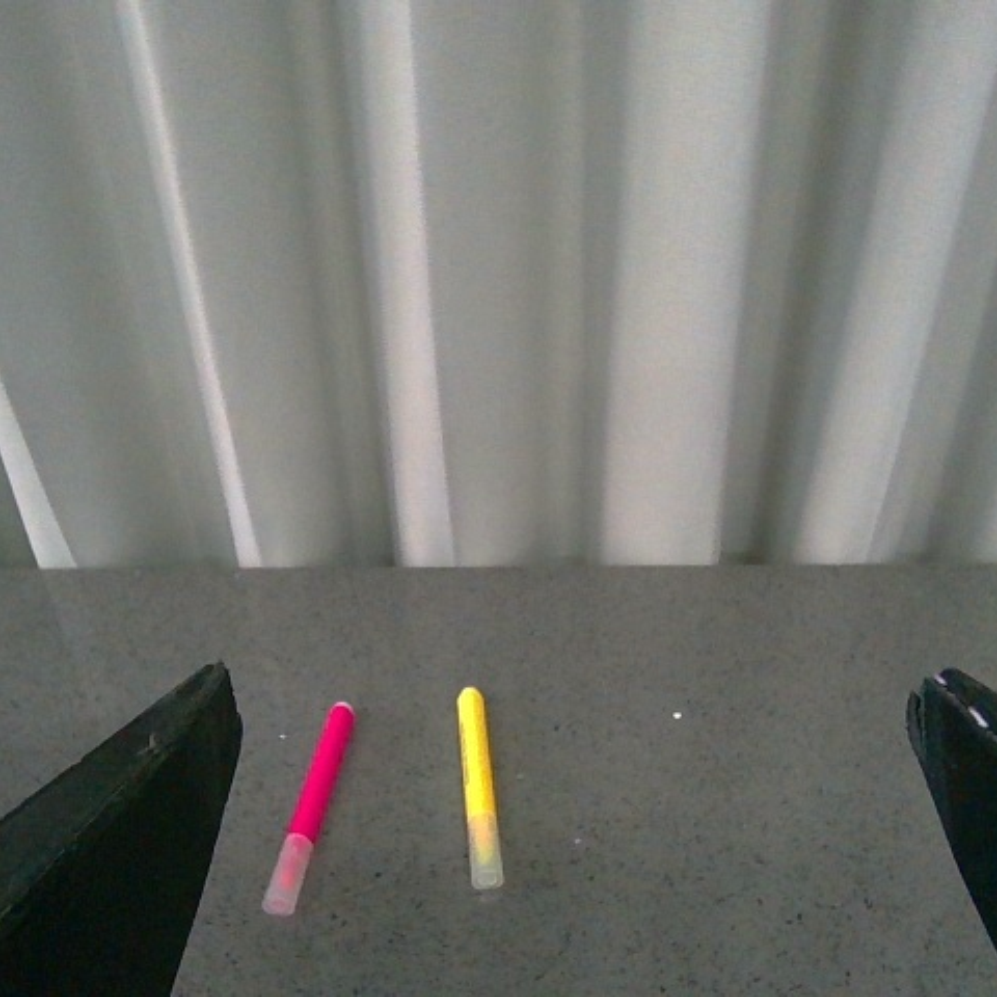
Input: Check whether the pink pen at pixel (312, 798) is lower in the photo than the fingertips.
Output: Yes
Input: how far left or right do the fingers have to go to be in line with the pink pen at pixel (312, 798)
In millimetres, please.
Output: Left 106mm
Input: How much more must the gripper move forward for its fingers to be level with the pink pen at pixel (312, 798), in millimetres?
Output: ~226mm
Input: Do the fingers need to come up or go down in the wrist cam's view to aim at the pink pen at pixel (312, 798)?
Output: Down
